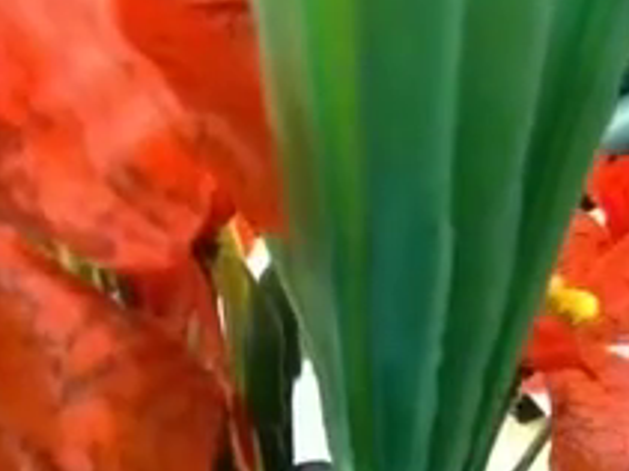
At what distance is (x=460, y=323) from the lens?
0.073 metres

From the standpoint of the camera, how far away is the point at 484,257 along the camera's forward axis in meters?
0.072

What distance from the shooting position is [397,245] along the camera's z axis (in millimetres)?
70

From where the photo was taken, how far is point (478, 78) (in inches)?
2.65
